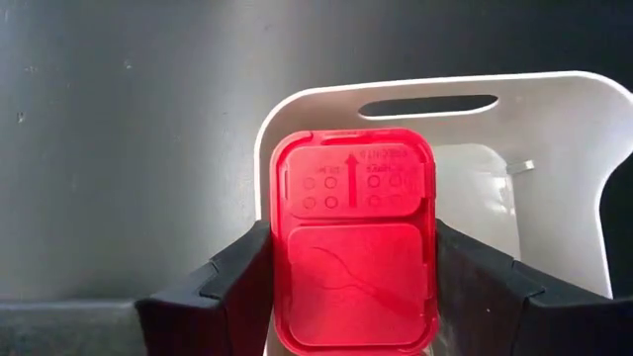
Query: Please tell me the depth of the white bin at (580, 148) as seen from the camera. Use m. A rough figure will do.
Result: 0.13 metres
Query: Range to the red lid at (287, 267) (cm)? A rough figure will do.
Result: 9 centimetres
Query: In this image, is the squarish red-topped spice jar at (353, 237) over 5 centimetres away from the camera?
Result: yes
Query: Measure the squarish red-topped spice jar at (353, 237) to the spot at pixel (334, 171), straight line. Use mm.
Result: 19 millimetres
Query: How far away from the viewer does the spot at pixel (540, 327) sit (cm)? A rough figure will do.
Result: 5 centimetres
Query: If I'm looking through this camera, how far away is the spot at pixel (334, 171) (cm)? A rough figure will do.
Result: 9 centimetres
